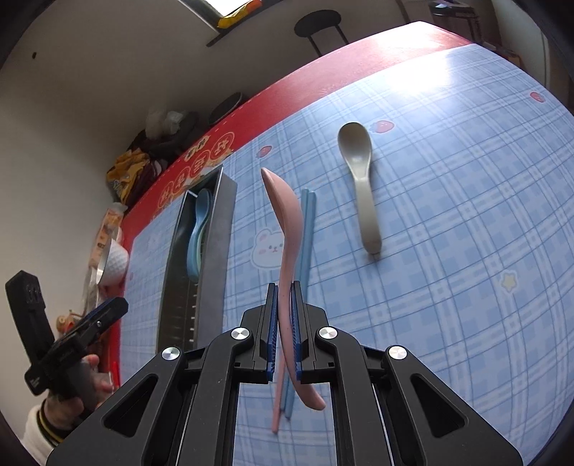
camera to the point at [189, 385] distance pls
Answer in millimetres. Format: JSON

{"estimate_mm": 63}

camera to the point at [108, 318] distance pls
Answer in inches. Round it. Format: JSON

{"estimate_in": 6}

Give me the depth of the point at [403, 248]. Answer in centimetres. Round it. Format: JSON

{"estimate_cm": 16}

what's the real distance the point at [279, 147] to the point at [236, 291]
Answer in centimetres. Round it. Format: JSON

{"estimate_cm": 21}

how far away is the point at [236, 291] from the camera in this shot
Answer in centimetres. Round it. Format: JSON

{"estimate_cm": 24}

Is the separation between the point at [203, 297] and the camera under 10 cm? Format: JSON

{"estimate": false}

